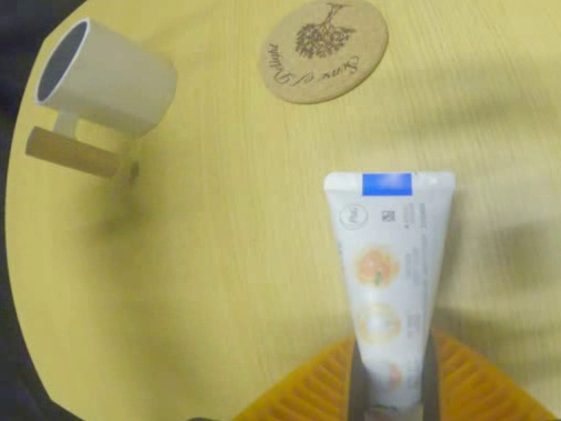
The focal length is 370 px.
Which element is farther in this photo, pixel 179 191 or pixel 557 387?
pixel 179 191

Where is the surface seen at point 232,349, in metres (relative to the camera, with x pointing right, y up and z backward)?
(-0.038, -0.105, -0.228)

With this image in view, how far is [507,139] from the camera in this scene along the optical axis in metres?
0.152

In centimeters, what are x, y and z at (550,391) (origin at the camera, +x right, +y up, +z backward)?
(12.9, -11.4, -12.5)

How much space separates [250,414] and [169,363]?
20.3 centimetres

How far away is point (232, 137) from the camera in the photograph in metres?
0.245

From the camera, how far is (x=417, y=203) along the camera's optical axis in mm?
108

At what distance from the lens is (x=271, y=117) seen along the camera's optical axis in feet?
0.754

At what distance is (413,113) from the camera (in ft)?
0.592

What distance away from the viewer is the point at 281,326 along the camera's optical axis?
21.0cm

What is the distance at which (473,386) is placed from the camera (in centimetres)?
9.1

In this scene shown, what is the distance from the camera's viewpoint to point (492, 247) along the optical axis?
0.499 ft

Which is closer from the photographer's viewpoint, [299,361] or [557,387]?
[557,387]

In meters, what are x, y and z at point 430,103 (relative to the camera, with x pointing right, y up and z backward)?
(0.080, 0.067, -0.176)

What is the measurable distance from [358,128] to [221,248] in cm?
12.4

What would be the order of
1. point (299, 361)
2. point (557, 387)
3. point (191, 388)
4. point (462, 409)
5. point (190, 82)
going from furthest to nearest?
point (190, 82) > point (191, 388) > point (299, 361) > point (557, 387) > point (462, 409)

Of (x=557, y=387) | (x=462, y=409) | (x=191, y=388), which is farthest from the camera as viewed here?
(x=191, y=388)

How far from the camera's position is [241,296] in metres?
0.226

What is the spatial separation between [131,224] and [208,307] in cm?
11.3

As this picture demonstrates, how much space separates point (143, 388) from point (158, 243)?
160mm

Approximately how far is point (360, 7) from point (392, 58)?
0.057 m

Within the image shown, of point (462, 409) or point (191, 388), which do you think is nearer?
point (462, 409)

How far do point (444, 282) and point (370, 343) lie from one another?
0.069 m
